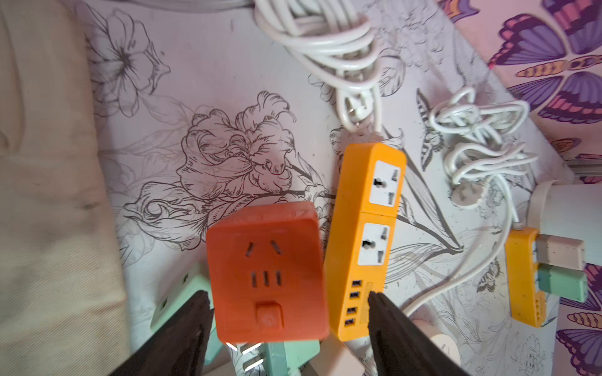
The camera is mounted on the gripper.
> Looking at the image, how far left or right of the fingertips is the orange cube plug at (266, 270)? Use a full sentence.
The side offset from the fingertips to the orange cube plug at (266, 270) works out to 1.2 centimetres left.
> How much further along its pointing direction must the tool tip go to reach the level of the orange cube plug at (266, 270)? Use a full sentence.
The forward distance from the fingertips along the gripper's pointing direction to the orange cube plug at (266, 270) is 0.9 centimetres.
